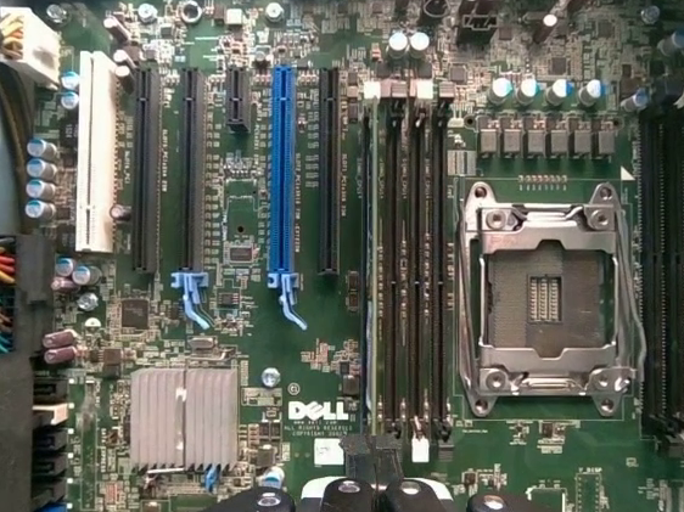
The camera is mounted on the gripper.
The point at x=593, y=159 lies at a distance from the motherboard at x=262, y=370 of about 18 cm.
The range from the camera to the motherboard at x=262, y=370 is 21 cm.
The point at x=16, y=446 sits 18 cm from the camera.
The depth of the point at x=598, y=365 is 21 cm.
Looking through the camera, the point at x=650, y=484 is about 21 cm away.
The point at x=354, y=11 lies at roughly 22 cm from the camera.
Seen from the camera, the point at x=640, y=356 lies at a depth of 20 cm.
